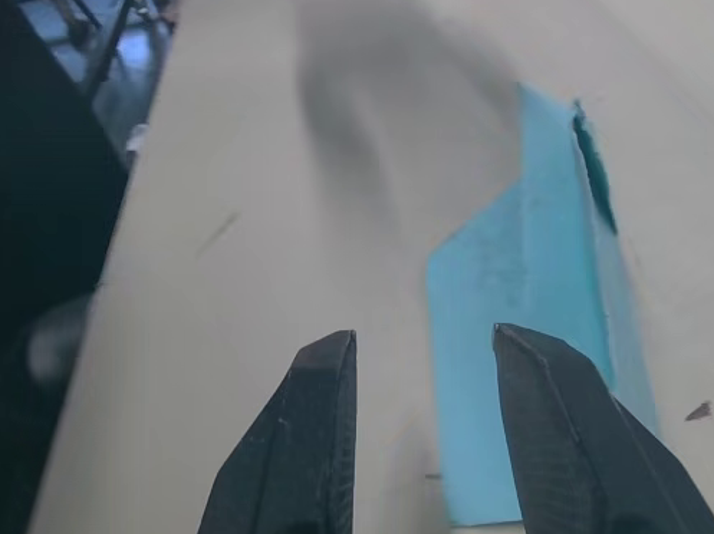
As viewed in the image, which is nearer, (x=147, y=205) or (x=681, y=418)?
(x=681, y=418)

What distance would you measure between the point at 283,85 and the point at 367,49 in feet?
0.135

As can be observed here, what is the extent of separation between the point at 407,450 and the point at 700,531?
0.082 metres

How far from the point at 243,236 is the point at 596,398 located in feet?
0.480

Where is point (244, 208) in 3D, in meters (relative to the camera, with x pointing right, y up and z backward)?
(-0.040, 0.021, -0.204)

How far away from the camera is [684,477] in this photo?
2.37 inches

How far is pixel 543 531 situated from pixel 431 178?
0.139m

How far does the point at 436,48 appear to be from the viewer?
24.5 centimetres

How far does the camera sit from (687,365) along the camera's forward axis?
0.134 metres

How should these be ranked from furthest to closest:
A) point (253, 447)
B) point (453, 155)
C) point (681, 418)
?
point (453, 155), point (681, 418), point (253, 447)

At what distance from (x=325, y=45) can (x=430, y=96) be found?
68 mm

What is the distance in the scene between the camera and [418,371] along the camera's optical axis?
0.146 meters

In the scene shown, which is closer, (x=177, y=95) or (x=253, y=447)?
(x=253, y=447)

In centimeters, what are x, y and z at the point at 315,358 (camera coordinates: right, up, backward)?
(-0.6, -1.3, -8.2)

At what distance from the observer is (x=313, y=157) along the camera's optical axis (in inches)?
8.43

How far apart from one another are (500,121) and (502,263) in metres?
0.070

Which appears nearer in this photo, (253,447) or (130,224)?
(253,447)

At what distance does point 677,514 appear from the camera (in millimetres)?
56

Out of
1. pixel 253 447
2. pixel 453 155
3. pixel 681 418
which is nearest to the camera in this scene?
pixel 253 447

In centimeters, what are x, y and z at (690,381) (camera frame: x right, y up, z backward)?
(8.1, -2.8, -13.1)

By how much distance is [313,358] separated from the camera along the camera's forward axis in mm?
82

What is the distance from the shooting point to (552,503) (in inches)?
2.69

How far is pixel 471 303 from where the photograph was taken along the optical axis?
154mm
